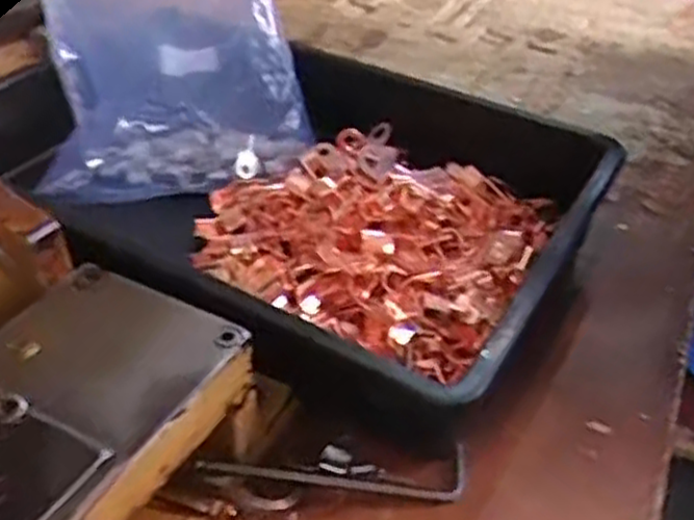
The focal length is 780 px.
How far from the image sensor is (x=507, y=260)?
428 millimetres

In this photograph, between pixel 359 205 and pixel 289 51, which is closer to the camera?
pixel 359 205

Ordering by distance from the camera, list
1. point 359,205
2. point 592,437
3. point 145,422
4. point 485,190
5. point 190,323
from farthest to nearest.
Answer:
point 485,190 > point 359,205 > point 592,437 > point 190,323 > point 145,422

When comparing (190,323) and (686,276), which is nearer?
(190,323)

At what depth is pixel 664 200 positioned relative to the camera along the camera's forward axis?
1.768 ft

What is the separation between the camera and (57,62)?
1.745ft

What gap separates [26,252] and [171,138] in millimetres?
221

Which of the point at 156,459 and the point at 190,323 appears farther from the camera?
the point at 190,323

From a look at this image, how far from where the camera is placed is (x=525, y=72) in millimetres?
699

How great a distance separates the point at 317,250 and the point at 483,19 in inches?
18.89

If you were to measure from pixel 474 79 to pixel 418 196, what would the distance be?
0.852ft

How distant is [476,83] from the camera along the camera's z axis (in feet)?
2.244

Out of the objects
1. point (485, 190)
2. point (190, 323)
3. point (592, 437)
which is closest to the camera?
point (190, 323)

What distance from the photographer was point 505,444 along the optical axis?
374 millimetres

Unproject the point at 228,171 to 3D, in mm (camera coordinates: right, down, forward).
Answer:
(-79, -60, 527)

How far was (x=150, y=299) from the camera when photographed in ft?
1.067

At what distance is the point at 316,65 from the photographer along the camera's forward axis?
55.4 cm

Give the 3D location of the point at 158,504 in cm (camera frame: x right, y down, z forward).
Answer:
(-7.7, 10.0, 32.4)

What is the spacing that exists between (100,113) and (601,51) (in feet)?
1.490

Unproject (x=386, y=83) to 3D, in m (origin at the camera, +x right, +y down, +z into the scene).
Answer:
(0.027, -0.119, 0.525)

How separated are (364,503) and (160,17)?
41.9cm

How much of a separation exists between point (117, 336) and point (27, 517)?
8.6cm

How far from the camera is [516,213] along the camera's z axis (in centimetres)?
48.0
